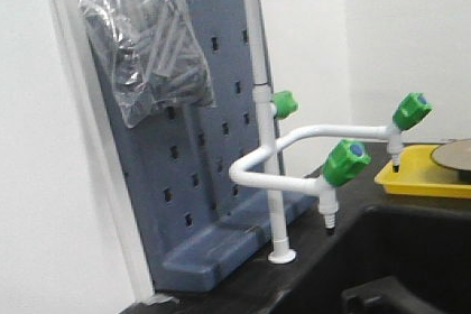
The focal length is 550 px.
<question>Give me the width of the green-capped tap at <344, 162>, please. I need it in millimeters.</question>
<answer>about 39 millimeters</answer>
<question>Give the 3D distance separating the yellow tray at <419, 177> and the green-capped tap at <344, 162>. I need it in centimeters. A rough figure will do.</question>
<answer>about 55 centimeters</answer>
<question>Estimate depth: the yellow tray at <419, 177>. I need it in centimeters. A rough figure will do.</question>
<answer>about 114 centimeters</answer>
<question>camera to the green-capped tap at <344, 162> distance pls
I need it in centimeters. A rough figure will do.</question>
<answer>about 63 centimeters</answer>
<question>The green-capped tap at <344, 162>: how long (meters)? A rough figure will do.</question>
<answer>about 0.06 meters</answer>
